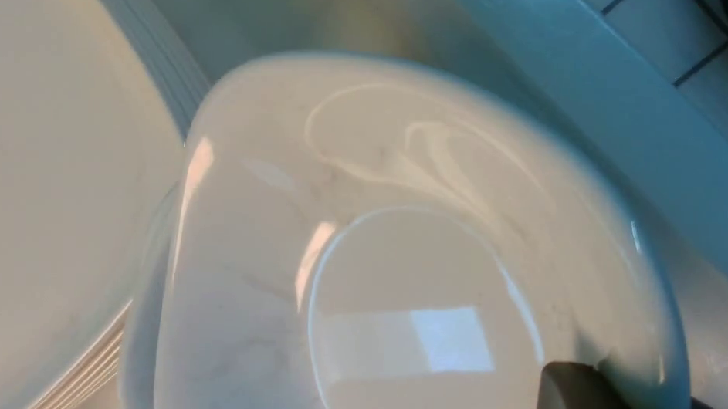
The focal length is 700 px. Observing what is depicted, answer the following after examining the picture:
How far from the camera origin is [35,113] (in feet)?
0.95

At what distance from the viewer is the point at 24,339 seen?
29.0 centimetres

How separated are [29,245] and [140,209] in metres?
0.07

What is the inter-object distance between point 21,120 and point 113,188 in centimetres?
5.4

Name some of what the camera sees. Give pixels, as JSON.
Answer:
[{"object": "small white dish", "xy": [381, 299]}]

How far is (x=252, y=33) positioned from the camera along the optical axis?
31.8 centimetres

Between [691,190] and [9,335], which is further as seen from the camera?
[9,335]

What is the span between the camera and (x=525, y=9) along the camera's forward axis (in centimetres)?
15.4

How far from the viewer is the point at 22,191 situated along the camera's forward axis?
0.30m

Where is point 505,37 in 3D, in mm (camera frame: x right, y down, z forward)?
(31, -36, 155)

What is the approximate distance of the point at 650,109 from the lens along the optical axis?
0.15m

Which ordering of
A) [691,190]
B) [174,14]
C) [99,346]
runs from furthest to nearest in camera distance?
1. [174,14]
2. [99,346]
3. [691,190]

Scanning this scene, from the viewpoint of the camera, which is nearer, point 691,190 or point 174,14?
point 691,190

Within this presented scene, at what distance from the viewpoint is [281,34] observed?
1.033 feet

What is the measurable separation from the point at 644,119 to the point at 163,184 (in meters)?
0.17

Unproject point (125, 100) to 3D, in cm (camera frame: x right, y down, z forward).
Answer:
(-9.4, -4.1, 27.5)

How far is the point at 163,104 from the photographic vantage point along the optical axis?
0.26 m
